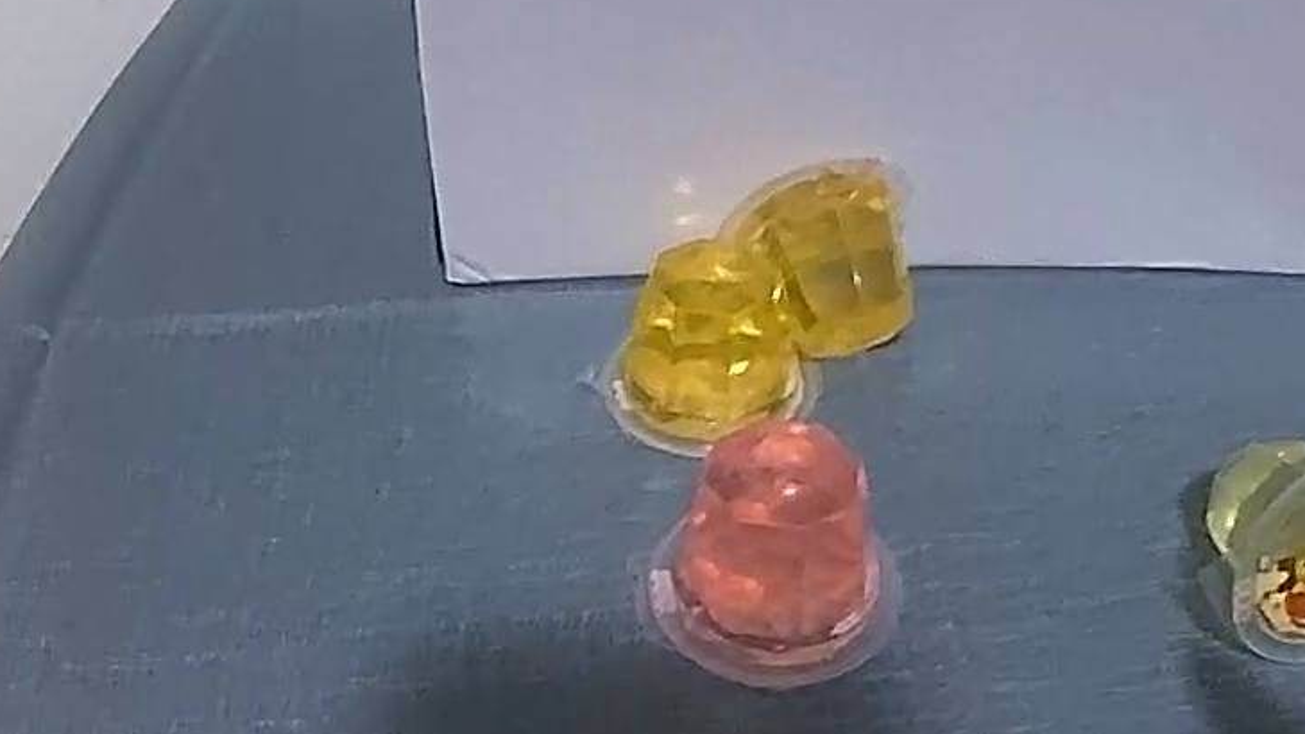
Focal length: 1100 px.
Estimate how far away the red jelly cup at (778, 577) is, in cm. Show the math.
Real size ≈ 4.7 cm
Endpoints: (724, 676), (850, 449)
Size in pixels = √((850 - 724)² + (676 - 449)²) = 260 px
Depth = focal length × real size / size in pixels = 1100 × 4.7 / 260 = 19.9 cm
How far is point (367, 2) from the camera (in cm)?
35.9
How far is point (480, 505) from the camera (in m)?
0.213
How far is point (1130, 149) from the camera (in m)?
0.256
